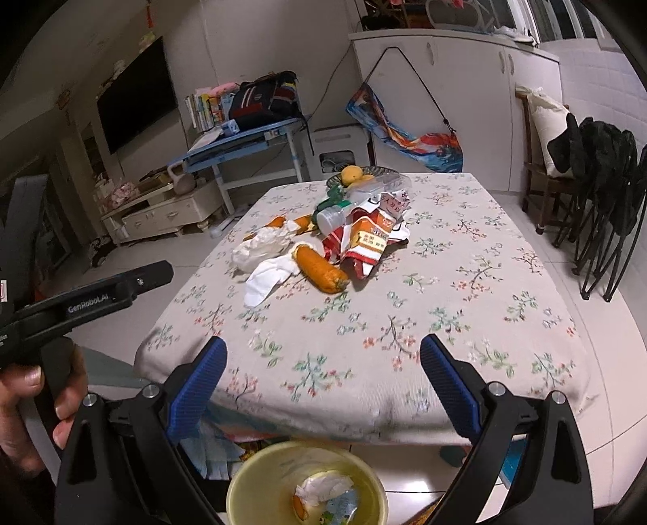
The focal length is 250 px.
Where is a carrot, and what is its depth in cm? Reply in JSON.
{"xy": [326, 278], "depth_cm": 26.6}
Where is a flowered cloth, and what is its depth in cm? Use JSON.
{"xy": [318, 363], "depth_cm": 19.7}
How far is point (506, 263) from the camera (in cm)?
23.3
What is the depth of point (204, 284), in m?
0.325
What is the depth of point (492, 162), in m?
1.031
